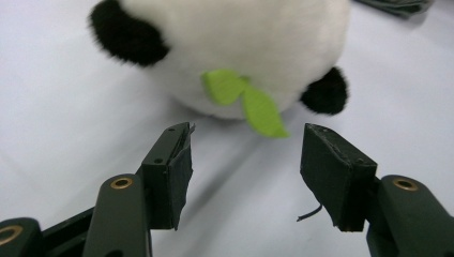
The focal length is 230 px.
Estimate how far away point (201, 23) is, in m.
0.106
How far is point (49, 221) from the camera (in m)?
0.120
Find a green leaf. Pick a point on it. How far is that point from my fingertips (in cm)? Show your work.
Where the fingertips would meet: pixel (246, 144), depth ≈ 11.4 cm
Green leaf: pixel (226, 85), depth ≈ 12.0 cm
Forward = object depth − fingertip depth = 12.0 − 11.4 = 0.6 cm
Right of the fingertips ≈ -1.0 cm
Down from the fingertips ≈ -3.0 cm
Distance = √(forward² + right² + down²) = √(0.6² + (-1.0)² + (-3.0)²) = 3.2 cm
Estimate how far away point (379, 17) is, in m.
0.300
